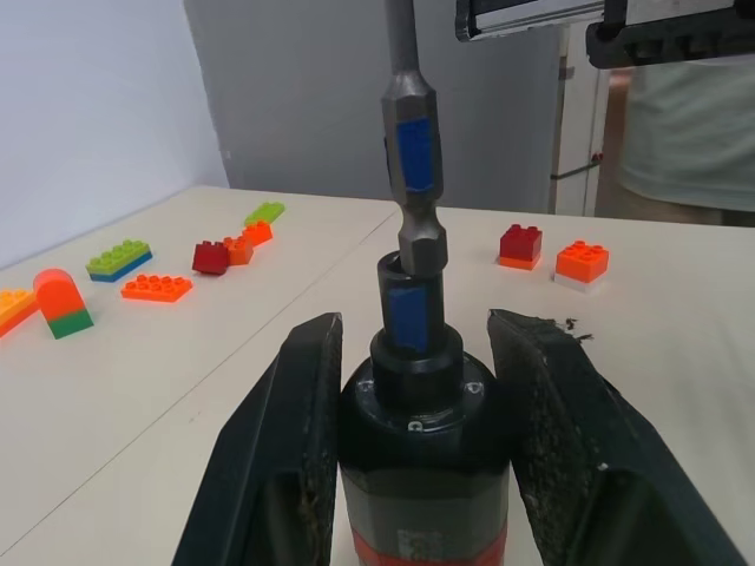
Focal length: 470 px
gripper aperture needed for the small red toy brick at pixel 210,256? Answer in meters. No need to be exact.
Roughly 0.03 m
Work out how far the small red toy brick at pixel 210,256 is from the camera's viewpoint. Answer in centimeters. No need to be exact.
Roughly 45 cm
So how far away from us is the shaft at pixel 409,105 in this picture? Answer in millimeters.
Roughly 67 mm
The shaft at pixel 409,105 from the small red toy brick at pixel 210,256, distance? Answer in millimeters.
Roughly 416 mm
